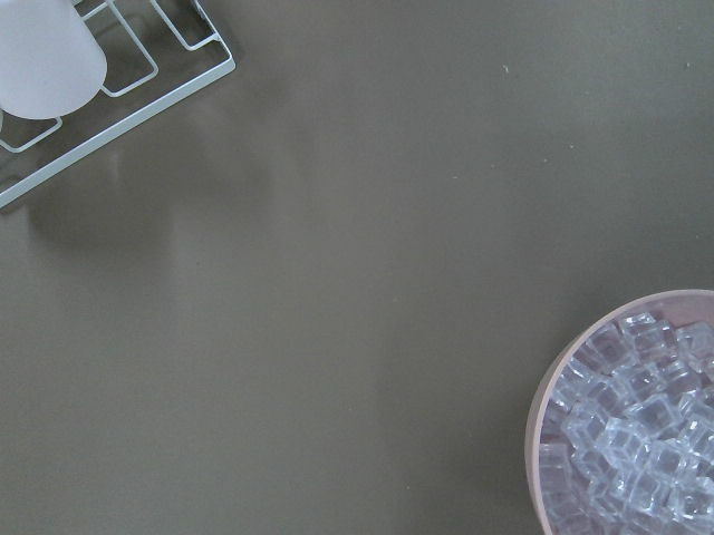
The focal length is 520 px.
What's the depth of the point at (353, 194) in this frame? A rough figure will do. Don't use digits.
Forty-one centimetres.
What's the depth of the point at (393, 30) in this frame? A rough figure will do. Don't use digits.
Forty-four centimetres.
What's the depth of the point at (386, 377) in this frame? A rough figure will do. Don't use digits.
Thirty-nine centimetres.
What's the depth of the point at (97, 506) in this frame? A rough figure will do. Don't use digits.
Thirty-seven centimetres.
